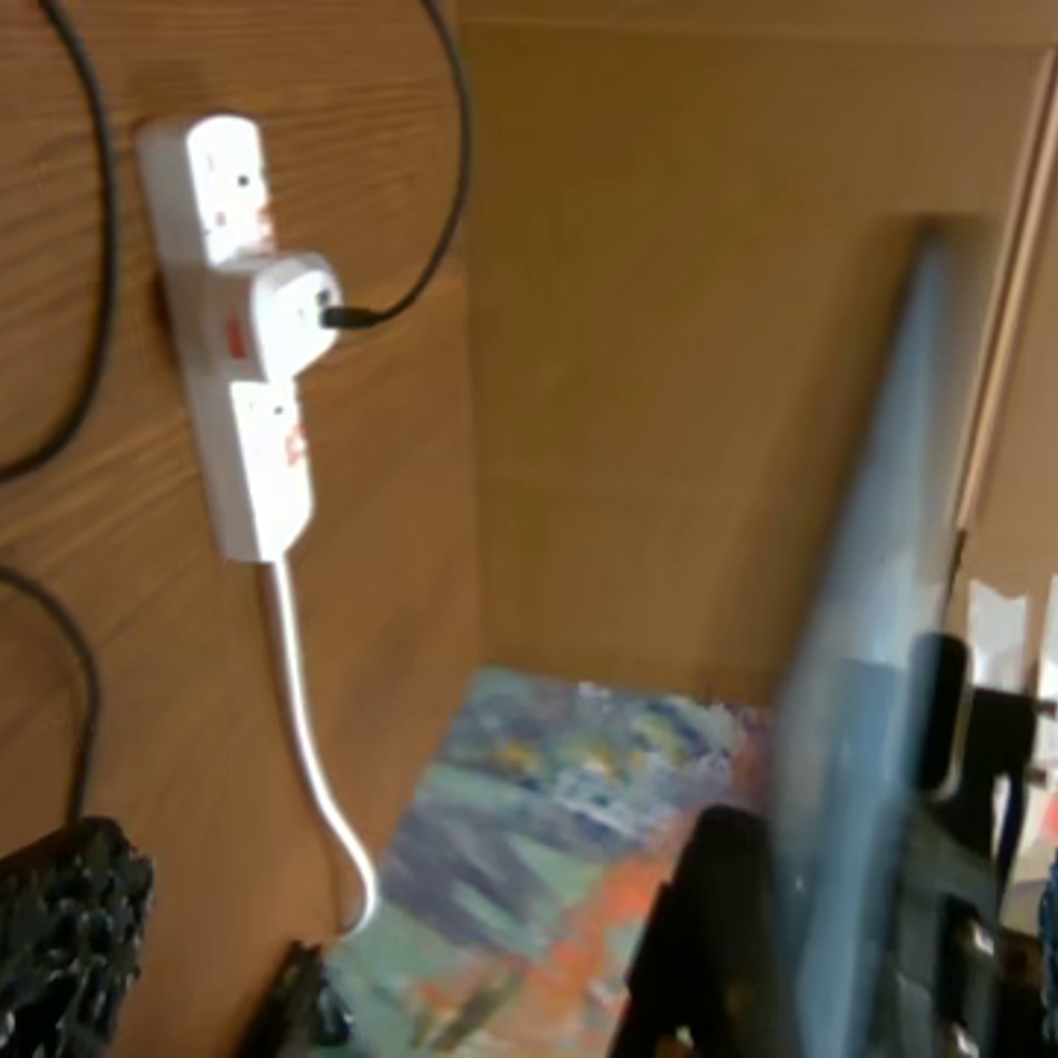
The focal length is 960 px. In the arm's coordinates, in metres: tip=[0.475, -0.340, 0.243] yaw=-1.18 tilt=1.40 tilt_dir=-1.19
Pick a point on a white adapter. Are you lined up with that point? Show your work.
White adapter: at (245, 292)
Spot straight below the gripper: left of the image
Offset right in the image: about 0.291 m
Offset up in the image: about -0.017 m
Image right, in the arm's axes = (cos(yaw), sin(yaw)) = (cos(-1.18), sin(-1.18)) = (0.381, -0.925)
Image up, in the arm's axes = (-sin(yaw), cos(yaw)) = (0.925, 0.381)
Move = offset right * image right + offset up * image up = 0.291 * (0.381, -0.925) + (-0.017) * (0.925, 0.381) = (0.095, -0.276) m
New position = tip + move = (0.475, -0.340) + (0.095, -0.276) = (0.570, -0.616) m
Distance to move = sqrt(0.095^2 + (-0.276)^2) = 0.292 m
Lined up (within 0.02 m)? 0.292 >= 0.02, so no
